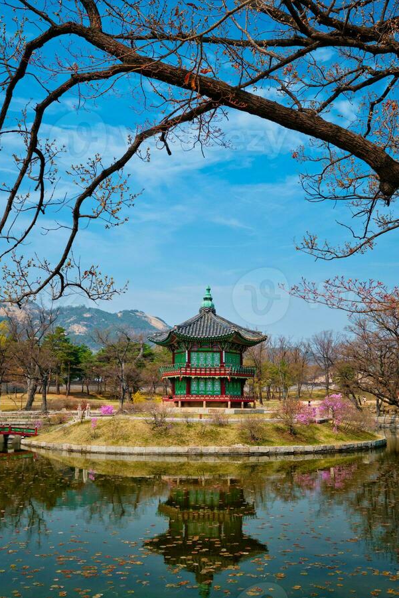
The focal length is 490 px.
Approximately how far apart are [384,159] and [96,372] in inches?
2703

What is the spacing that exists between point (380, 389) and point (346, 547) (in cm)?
4071

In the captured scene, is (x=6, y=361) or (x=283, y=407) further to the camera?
(x=6, y=361)

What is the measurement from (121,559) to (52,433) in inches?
990

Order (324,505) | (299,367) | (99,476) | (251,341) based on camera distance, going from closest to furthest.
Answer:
(324,505) → (99,476) → (251,341) → (299,367)

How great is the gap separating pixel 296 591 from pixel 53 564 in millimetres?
4514

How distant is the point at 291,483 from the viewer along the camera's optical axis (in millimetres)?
17789

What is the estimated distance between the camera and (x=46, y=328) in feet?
157

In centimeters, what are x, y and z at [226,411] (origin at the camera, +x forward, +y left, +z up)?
(3316, -185, -770)

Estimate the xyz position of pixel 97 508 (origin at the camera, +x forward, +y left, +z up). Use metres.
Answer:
(14.10, 2.96, -6.07)

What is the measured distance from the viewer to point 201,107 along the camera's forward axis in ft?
14.0

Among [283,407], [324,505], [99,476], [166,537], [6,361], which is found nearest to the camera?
[166,537]

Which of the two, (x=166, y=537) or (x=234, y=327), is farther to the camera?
(x=234, y=327)

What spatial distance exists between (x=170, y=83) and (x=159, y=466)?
68.0 ft

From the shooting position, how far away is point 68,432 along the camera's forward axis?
103 ft

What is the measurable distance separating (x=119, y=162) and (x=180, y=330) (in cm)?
3364

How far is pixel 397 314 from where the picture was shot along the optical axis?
587 centimetres

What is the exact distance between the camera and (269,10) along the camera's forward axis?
4937 millimetres

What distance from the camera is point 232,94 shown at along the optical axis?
4.04 metres

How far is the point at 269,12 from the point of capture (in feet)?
16.3

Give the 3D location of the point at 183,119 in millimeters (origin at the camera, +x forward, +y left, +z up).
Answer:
(4333, 140, 1579)

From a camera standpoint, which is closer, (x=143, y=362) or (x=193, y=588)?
(x=193, y=588)

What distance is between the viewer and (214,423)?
2965cm
